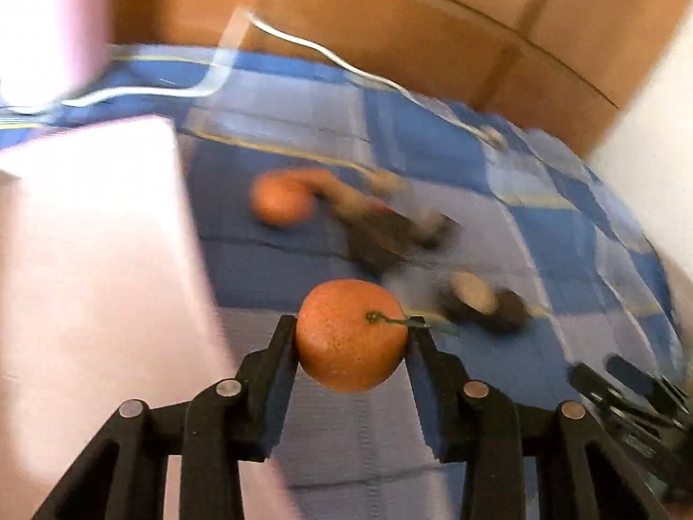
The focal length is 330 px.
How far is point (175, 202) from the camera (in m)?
0.187
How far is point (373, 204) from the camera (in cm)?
26.5
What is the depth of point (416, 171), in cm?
34.9
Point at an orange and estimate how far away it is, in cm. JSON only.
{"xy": [348, 352], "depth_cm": 9.4}
